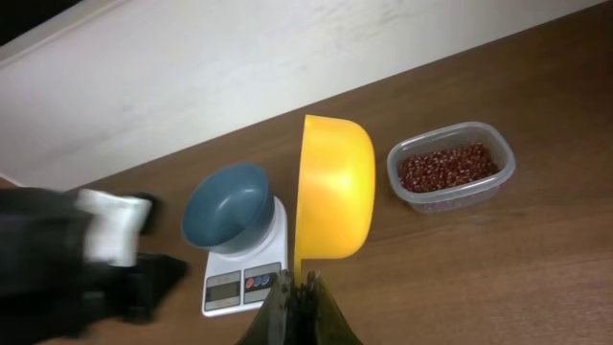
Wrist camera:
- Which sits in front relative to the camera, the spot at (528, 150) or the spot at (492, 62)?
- The spot at (528, 150)
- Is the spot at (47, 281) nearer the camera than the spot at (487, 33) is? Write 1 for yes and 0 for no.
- 1
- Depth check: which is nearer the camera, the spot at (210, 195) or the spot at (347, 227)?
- The spot at (347, 227)
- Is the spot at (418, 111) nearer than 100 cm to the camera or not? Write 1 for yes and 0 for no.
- 1
